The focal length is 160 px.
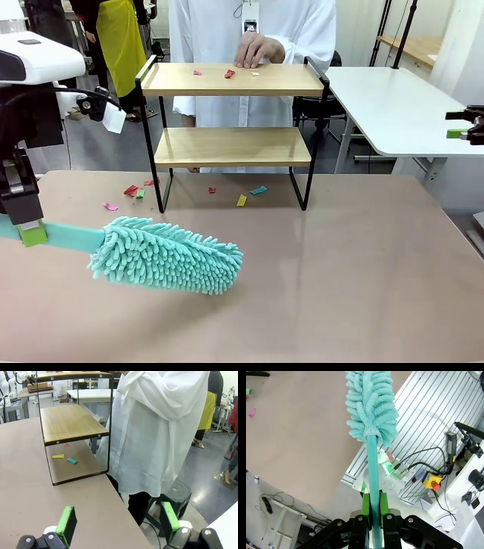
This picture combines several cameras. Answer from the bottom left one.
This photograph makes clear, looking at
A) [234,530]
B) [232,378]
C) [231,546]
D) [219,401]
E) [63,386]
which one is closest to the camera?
[231,546]

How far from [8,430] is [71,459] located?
1.970ft

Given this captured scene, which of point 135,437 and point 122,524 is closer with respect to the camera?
point 122,524

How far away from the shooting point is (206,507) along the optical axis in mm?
1536

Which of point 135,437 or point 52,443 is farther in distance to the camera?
point 135,437

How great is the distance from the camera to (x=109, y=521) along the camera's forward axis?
0.409 metres

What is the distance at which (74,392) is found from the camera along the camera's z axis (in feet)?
6.685

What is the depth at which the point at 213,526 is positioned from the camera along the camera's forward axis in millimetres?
407

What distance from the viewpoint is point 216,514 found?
1.446 metres

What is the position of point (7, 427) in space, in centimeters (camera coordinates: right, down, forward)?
(-76.9, -23.1, 90.3)

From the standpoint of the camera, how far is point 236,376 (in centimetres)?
362.1

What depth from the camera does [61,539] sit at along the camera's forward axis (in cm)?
9.1

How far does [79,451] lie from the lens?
700mm

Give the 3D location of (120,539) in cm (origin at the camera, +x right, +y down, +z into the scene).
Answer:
(0.6, 19.8, 36.4)

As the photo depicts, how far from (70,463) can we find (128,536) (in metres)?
0.374

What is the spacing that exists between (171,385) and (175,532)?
0.391 metres

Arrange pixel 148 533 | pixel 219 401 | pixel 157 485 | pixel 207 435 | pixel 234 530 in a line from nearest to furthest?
pixel 234 530
pixel 157 485
pixel 148 533
pixel 219 401
pixel 207 435

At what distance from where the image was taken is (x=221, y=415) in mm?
3607

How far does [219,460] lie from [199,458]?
445 mm

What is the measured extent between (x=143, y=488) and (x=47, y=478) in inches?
14.56

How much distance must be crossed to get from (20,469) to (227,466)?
2.834m

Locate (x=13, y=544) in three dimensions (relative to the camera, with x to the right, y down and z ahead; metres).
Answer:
(-0.262, 0.213, 0.299)
